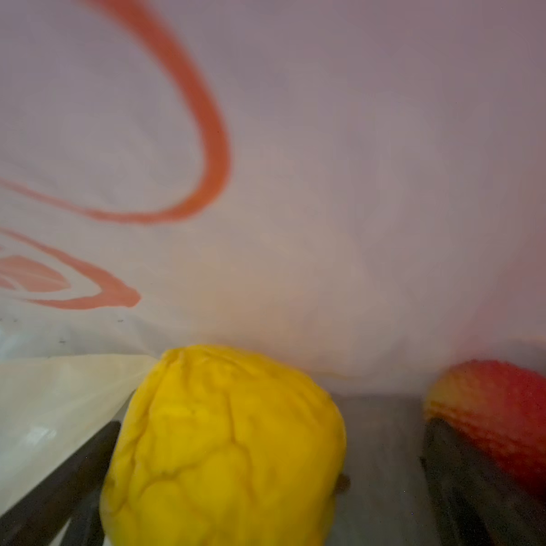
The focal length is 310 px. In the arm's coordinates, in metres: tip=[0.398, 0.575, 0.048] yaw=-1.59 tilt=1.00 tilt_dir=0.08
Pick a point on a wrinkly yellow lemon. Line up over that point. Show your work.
Wrinkly yellow lemon: at (227, 463)
Spot straight below the gripper: (270, 442)
Error right in the image ≈ -0.006 m
Error up in the image ≈ -0.005 m
Image right, in the arm's axes = (cos(yaw), sin(yaw)) = (cos(-1.59), sin(-1.59)) = (-0.019, -1.000)
Image up, in the arm's axes = (-sin(yaw), cos(yaw)) = (1.000, -0.019)
Move = error right × image right + error up × image up = -0.006 × (-0.019, -1.000) + (-0.005) × (1.000, -0.019) = (-0.005, 0.006) m
Goal = tip + move = (0.398, 0.575) + (-0.005, 0.006) = (0.393, 0.581) m
Length of the move = √((-0.005)² + 0.006²) = 0.008 m
Lined up before the move (within 0.02 m)? 0.008 < 0.02, so yes
